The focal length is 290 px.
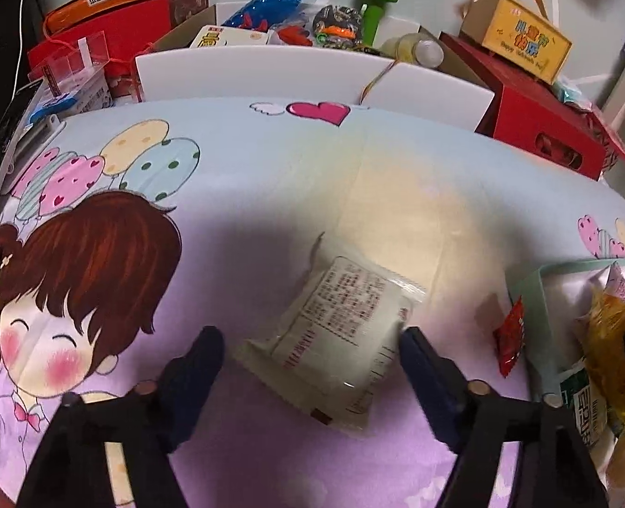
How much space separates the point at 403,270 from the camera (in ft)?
0.511

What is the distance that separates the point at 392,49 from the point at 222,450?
59.6 cm

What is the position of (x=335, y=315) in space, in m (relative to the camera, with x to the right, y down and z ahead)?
(0.011, 0.030, 0.138)

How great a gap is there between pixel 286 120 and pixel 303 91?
80 mm

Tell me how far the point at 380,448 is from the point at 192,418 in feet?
0.283

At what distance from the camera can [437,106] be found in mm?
269

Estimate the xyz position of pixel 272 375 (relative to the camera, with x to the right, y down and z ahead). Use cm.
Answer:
(-1.8, 5.5, 12.0)

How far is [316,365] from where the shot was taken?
0.410 ft

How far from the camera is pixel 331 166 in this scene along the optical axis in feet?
0.622

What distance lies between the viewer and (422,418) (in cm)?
11.6

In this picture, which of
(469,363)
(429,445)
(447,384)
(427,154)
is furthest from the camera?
(427,154)

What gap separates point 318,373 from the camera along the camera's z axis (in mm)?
123

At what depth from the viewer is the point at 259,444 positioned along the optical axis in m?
0.103

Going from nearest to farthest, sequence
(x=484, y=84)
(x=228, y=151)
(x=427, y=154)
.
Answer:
(x=228, y=151) < (x=427, y=154) < (x=484, y=84)

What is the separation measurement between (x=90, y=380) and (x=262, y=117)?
0.716ft

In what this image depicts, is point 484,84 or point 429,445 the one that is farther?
point 484,84

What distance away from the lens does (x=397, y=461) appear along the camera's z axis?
0.104m

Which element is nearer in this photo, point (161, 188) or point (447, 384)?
point (447, 384)

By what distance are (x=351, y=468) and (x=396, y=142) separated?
0.227 m

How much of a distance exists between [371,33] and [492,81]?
0.246 meters

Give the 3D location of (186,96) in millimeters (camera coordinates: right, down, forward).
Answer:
(-137, -172, 256)

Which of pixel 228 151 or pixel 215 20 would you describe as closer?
pixel 228 151

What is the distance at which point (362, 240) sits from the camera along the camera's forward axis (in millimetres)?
163
